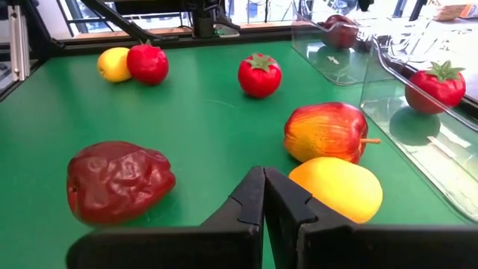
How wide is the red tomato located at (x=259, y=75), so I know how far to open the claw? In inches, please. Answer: 2.6 inches
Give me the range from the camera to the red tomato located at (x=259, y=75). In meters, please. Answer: 0.367 meters
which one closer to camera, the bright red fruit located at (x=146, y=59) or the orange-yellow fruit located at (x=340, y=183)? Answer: The orange-yellow fruit
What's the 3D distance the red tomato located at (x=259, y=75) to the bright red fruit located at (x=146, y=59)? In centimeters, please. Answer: 19.0 centimeters
